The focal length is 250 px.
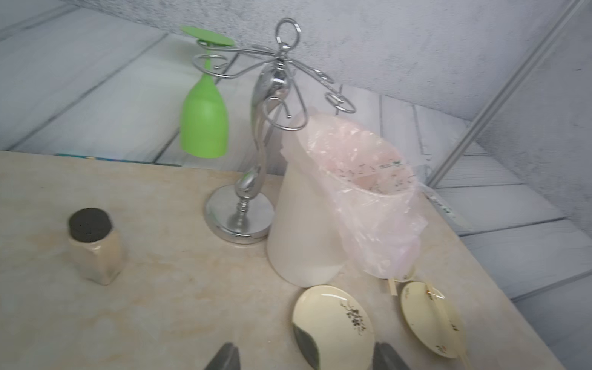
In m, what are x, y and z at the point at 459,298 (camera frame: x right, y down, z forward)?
(0.389, 0.255, 0.574)

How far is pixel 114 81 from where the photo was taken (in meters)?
0.46

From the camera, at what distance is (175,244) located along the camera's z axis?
1.431 feet

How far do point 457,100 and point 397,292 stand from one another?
21.23 inches

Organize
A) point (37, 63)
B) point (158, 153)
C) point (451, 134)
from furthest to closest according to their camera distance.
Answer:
point (451, 134)
point (158, 153)
point (37, 63)

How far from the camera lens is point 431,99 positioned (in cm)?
70.4

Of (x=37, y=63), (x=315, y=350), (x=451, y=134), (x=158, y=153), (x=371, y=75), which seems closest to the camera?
(x=315, y=350)

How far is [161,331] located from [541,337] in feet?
2.87

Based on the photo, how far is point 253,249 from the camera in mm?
482

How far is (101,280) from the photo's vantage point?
34.0cm

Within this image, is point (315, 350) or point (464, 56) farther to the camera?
point (464, 56)

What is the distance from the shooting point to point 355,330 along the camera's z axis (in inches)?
16.72

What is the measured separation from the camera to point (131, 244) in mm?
410

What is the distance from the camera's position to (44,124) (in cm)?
45.2

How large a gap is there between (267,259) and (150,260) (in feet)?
0.65

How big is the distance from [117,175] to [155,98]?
160 mm

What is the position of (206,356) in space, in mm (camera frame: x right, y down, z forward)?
(-122, 222, 330)

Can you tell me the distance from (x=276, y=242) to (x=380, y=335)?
24.8cm

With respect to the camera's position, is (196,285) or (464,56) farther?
(464,56)

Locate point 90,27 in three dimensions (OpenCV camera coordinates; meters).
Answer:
(-0.310, -0.221, 0.409)

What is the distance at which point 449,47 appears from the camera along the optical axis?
61.6 centimetres

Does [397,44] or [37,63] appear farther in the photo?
[397,44]

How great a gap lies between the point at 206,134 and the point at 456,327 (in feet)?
1.94
